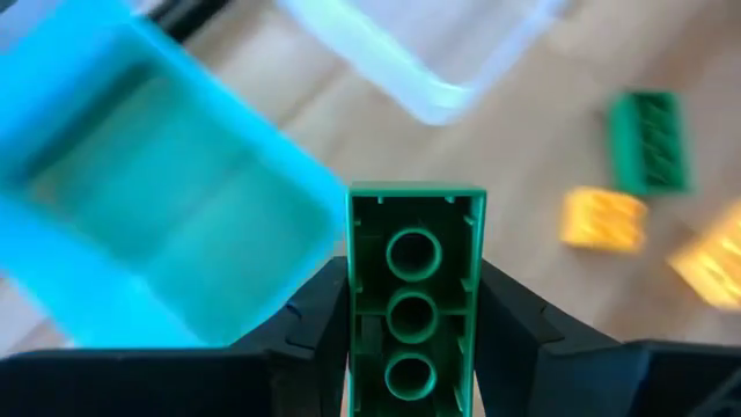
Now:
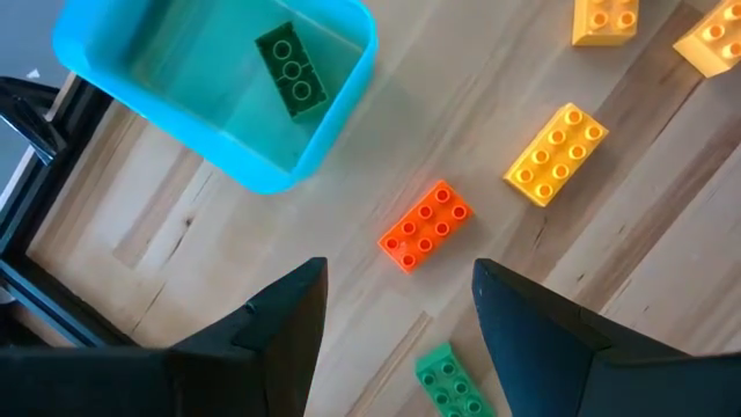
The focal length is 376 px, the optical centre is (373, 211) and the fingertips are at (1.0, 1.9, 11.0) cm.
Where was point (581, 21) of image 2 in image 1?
[576, 225]
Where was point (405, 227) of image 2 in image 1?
out of view
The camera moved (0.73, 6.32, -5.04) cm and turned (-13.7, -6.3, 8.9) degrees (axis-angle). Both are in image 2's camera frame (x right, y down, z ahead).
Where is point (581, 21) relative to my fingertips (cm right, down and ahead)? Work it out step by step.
Same point in image 1: (576, 225)
Lens distortion: small
With the camera's turn undone = (576, 225) rotated by (13.7, 6.3, -8.9) degrees = (633, 93)
Disparity in y = 93 − 21 = 72 px
Pixels from centre = 93 − 211 = -118 px
Depth = (focal length × move down − pixels from centre × move ahead) ÷ disparity = (376 × 6.32 − (-118) × (-5.04)) ÷ 72 = (2376.32 − 594.72) ÷ 72 = 1781.6 ÷ 72 = 24.7 cm
Right of the camera ≈ 13.9 cm
Down from the camera ≈ -12.7 cm
Offset = (right, down, depth) − fingertips = (13.9, -12.7, 24.7) − (1.0, 1.9, 11.0) = (12.9, -14.6, 13.7) cm
Between the fingers? no
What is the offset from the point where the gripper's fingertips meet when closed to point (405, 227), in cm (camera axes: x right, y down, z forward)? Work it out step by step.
Same point in image 1: out of view, so can't triangulate
Depth by eye ≈ 26.3 cm
Right of the camera = (x − centre x) × depth ÷ focal length = (405 − 373) × 26.3 ÷ 376 = 2.2 cm
Down from the camera = (y − centre y) × depth ÷ focal length = (227 − 211) × 26.3 ÷ 376 = 1.1 cm
Offset = (right, down, depth) − fingertips = (2.2, 1.1, 26.3) − (1.0, 1.9, 11.0) = (1.2, -0.8, 15.3) cm
Between the fingers? no
